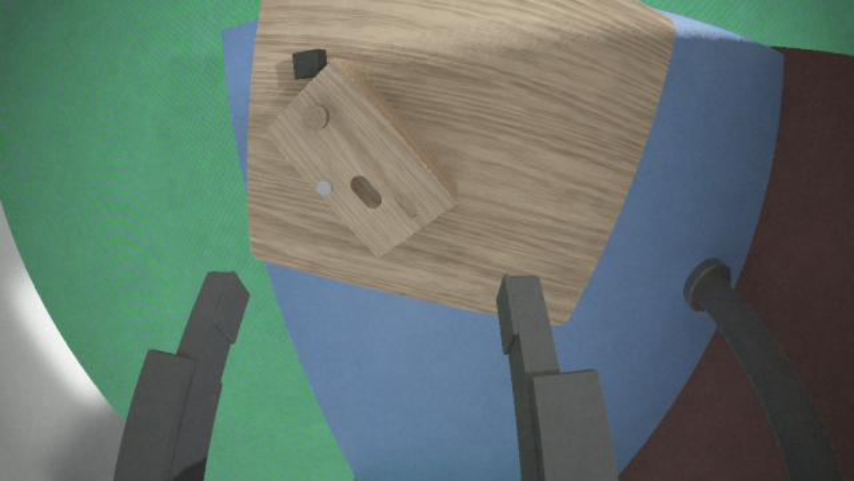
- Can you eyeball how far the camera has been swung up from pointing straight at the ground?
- 28°
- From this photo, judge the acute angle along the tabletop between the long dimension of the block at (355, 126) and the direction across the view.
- 51°
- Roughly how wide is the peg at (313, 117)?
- 3 centimetres
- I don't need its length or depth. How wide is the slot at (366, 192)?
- 2 centimetres
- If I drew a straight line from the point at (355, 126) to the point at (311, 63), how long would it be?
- 9 centimetres
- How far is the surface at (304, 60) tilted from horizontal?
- 0°
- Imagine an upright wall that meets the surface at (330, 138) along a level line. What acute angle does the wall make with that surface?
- 90°
